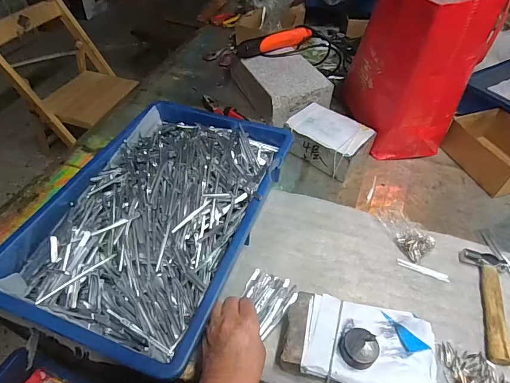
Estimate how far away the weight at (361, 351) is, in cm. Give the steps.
Endpoints: (358, 327), (359, 370)
Actual span ≈ 4.8 cm
Apparent span = √((359 - 358)² + (370 - 327)²) = 43 px
Focal length ≈ 340 px
Distance = focal length × actual span / apparent span = 340 × 4.8 / 43 = 38.0 cm
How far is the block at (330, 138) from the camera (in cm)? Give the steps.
Endpoints: (286, 121), (365, 160)
Actual span ≈ 17.0 cm
Apparent span = √((365 - 286)² + (160 - 121)²) = 88 px
Distance = focal length × actual span / apparent span = 340 × 17.0 / 88 = 65.7 cm
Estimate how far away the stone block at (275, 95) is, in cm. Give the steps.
Endpoints: (237, 86), (333, 86)
Actual span ≈ 22.1 cm
Apparent span = 333 - 237 = 96 px
Distance = focal length × actual span / apparent span = 340 × 22.1 / 96 = 78.3 cm
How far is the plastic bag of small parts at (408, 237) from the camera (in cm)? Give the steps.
Endpoints: (375, 209), (422, 258)
Actual span ≈ 10.7 cm
Apparent span = √((422 - 375)² + (258 - 209)²) = 68 px
Distance = focal length × actual span / apparent span = 340 × 10.7 / 68 = 53.5 cm
